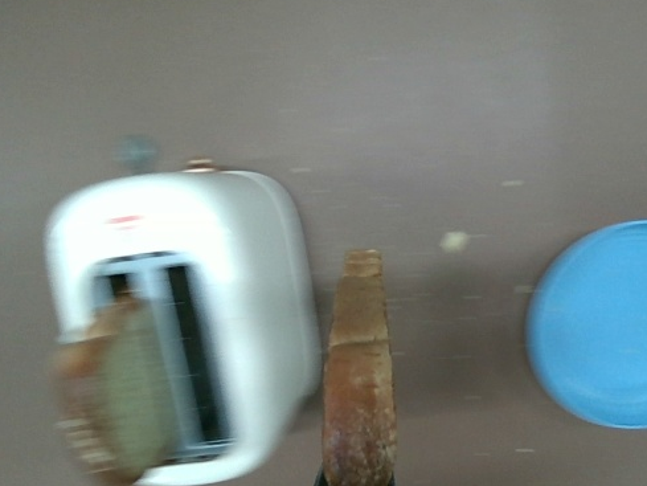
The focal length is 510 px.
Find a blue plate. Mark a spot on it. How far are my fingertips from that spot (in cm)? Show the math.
Where the fingertips would meet: at (358, 476), depth ~ 16.4 cm
Blue plate: at (643, 317), depth ~ 48.6 cm
Ahead = object depth - fingertip depth = 48.6 - 16.4 = 32.2 cm
Right of the fingertips ~ 25.1 cm
Down from the fingertips ~ -2.9 cm
Straight-line distance = sqrt(ahead**2 + right**2 + down**2) = sqrt(32.2**2 + 25.1**2 + (-2.9)**2) = 40.9 cm
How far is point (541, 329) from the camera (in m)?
0.485
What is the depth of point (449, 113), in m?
0.464
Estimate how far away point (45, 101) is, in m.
0.477
